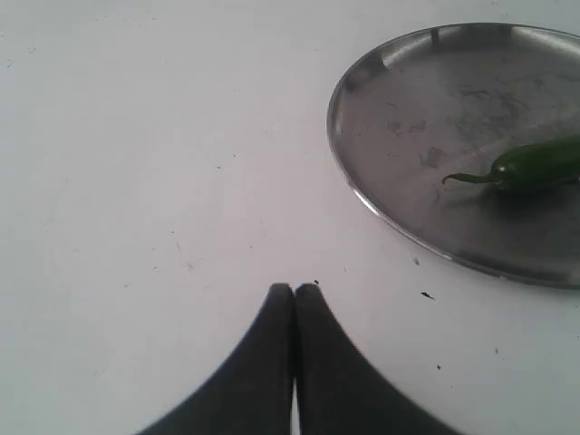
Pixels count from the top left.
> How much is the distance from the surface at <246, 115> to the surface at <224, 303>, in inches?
6.6
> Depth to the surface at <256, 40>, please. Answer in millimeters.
437
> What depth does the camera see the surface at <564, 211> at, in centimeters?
26.5
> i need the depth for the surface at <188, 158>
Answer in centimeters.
32.0
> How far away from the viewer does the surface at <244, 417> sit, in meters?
0.062
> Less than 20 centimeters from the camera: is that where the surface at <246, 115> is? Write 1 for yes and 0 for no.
0
